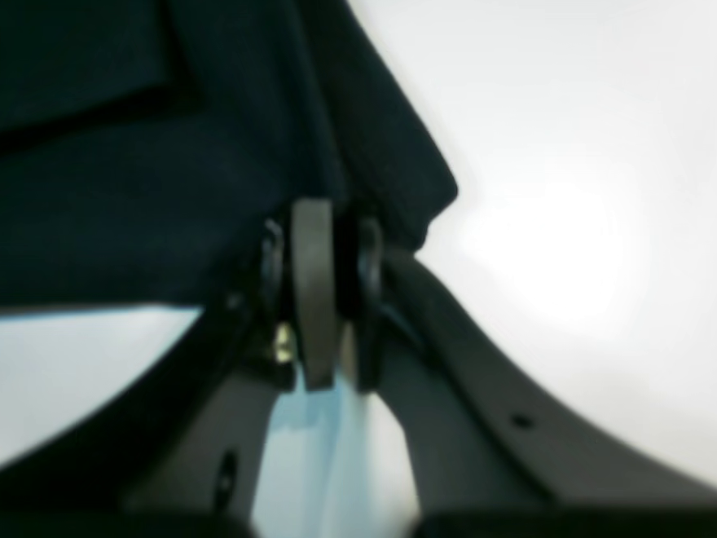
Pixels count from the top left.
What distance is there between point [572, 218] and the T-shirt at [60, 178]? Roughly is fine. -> Approx. 0.14 m
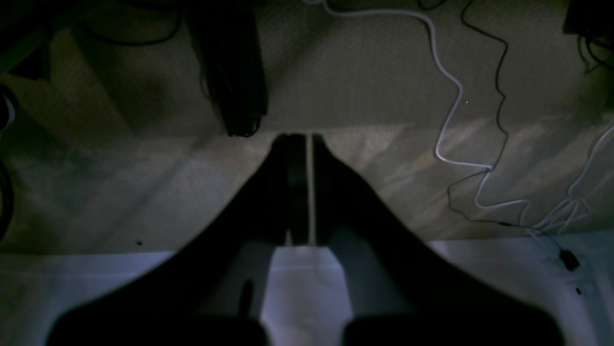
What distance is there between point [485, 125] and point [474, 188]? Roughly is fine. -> Approx. 0.08 m
